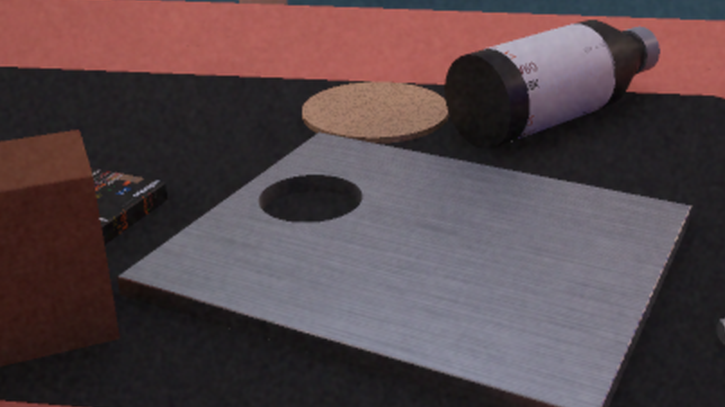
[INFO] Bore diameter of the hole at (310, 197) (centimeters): 5
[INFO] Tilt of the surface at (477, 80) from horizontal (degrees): 90
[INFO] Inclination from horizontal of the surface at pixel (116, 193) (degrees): 0
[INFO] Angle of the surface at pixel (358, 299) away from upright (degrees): 90
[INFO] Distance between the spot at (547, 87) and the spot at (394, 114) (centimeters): 10
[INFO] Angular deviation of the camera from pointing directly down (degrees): 62
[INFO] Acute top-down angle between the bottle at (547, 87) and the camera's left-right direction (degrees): 37
